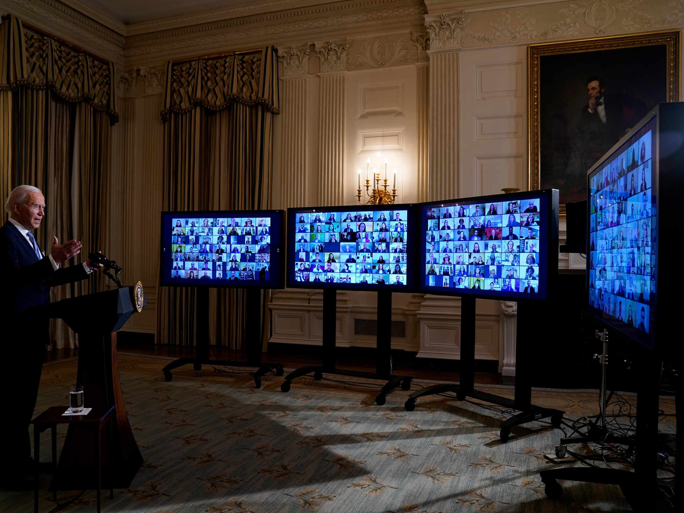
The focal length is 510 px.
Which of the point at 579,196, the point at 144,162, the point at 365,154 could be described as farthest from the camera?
the point at 144,162

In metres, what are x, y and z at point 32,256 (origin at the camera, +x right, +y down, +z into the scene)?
(-1.65, 0.00, 2.71)

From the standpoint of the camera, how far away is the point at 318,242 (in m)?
4.62

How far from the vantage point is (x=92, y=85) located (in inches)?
263

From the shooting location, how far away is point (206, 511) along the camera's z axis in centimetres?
228

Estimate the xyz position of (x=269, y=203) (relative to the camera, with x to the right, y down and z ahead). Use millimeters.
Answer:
(-924, -676, 6498)

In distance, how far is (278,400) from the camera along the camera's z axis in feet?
13.6

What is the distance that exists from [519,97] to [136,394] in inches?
187

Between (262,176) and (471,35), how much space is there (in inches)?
116

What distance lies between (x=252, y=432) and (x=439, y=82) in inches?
165

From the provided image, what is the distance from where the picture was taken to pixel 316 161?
6.35 metres

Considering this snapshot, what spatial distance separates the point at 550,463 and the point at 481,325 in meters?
2.66

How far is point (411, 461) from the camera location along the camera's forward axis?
2.87m

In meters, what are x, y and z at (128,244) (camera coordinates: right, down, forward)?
(-3.07, -0.18, 7.32)

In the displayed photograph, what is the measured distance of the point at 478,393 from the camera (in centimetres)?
393

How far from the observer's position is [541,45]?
532 centimetres

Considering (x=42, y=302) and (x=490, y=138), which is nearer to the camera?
(x=42, y=302)

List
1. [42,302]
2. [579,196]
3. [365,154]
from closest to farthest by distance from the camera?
[42,302]
[579,196]
[365,154]

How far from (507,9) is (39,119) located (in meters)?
5.41

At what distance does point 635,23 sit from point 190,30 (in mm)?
5394

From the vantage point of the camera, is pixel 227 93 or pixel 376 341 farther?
pixel 227 93

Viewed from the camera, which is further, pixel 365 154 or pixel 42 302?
pixel 365 154

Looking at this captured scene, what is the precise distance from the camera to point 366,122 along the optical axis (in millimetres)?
6163
